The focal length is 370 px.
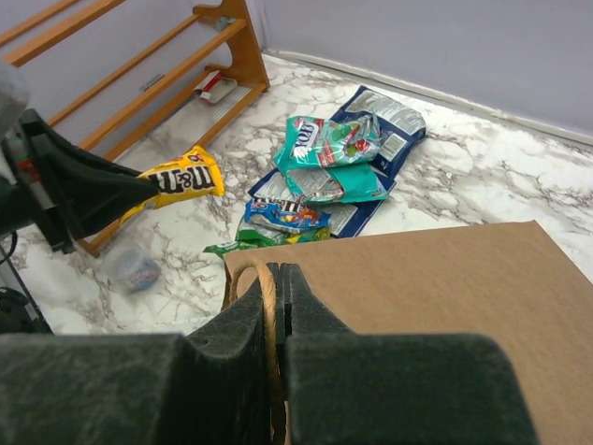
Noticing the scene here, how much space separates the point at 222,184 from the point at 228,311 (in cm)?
31.5

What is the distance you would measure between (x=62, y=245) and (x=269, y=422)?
0.291 metres

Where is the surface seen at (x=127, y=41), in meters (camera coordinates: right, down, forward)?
(-0.332, -0.356, 0.718)

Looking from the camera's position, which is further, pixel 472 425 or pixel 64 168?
pixel 64 168

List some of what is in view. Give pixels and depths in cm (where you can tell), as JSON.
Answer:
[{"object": "orange wooden rack", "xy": [165, 54], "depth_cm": 73.0}, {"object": "small clear round cap", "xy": [135, 269]}]

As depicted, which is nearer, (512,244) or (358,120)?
(512,244)

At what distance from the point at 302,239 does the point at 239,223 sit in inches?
4.20

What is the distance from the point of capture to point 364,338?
3.4 centimetres

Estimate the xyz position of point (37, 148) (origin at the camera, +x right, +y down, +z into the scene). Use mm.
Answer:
(-183, -53, 258)

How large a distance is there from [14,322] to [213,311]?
28.0 cm

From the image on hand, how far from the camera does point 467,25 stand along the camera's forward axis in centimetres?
57.3

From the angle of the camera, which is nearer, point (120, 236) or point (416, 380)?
point (416, 380)

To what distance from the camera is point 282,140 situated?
691mm

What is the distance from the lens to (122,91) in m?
0.685

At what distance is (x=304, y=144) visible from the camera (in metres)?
0.545

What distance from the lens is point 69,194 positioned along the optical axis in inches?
11.66

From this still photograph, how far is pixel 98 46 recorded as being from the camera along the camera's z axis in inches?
27.04

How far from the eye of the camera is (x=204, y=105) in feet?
2.679
